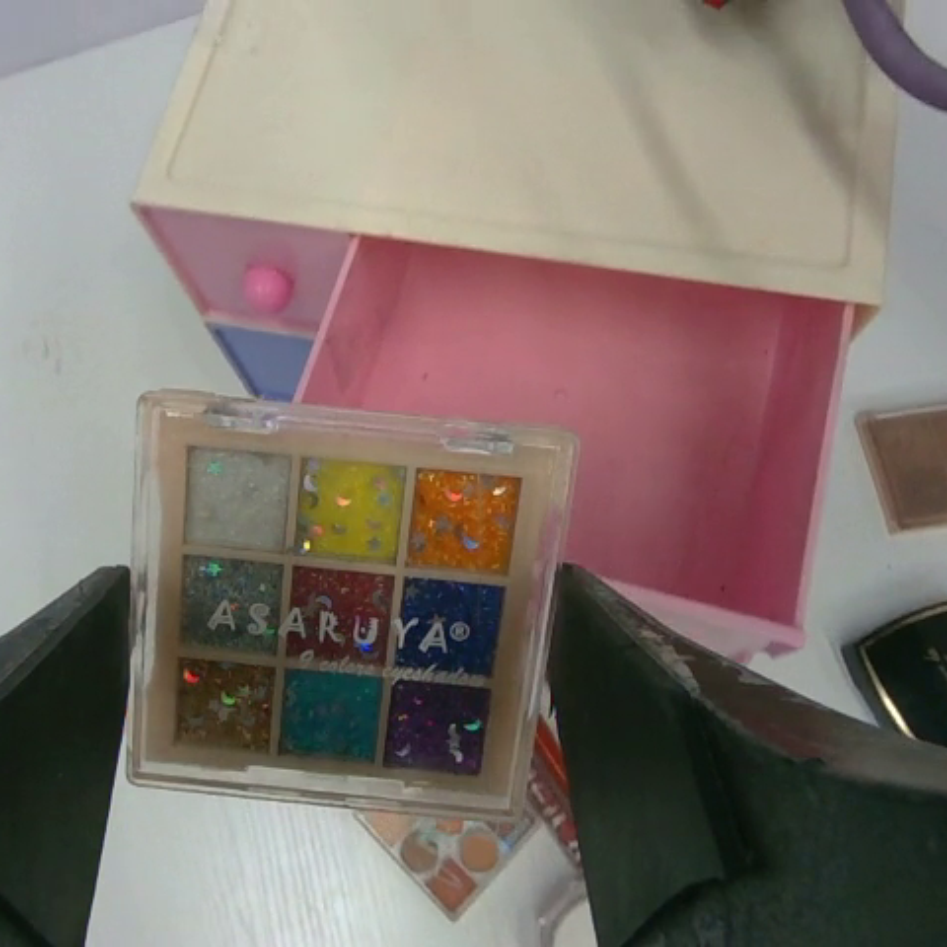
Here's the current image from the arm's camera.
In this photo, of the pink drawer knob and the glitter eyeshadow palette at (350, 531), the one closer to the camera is the glitter eyeshadow palette.
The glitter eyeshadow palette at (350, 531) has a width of seven centimetres.
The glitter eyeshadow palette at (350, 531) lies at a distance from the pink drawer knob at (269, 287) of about eighteen centimetres.
